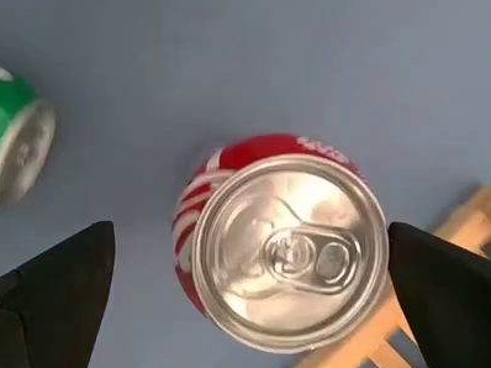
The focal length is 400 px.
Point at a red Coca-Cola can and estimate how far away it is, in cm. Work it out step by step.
Location: (279, 231)
Endpoints: (272, 135), (289, 352)
Apparent span = √((289 - 272)² + (352 - 135)²) = 218 px
True span ≈ 6.3 cm
Distance from the camera = focal length × true span / apparent span = 400 × 6.3 / 218 = 11.6 cm
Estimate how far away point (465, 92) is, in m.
0.232
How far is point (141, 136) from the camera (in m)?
0.213
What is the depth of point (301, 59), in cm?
21.9
